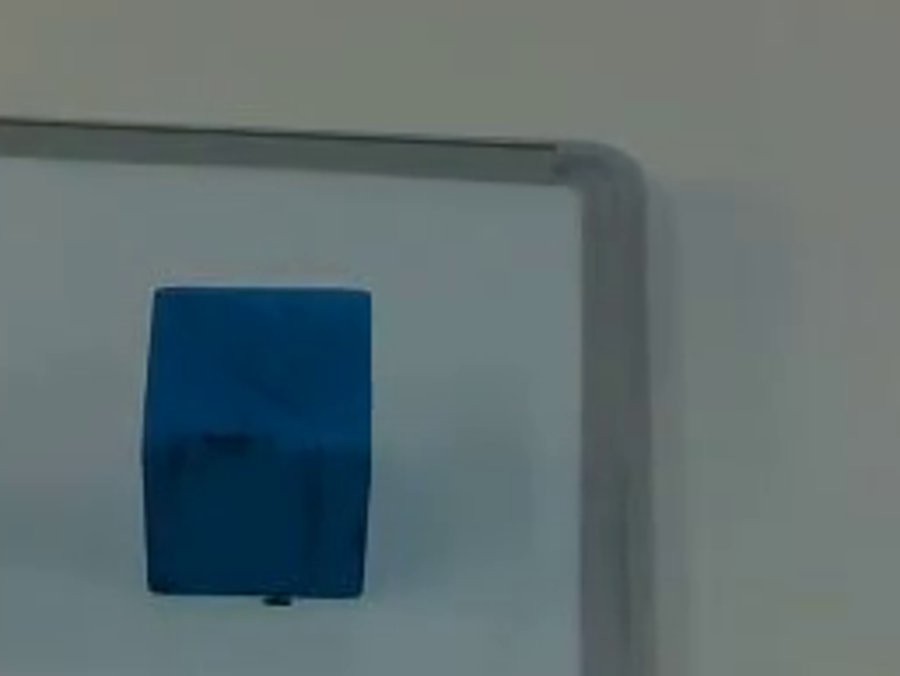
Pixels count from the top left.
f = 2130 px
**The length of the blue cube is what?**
It comes to about 2.7 inches.

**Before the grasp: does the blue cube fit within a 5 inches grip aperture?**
Yes.

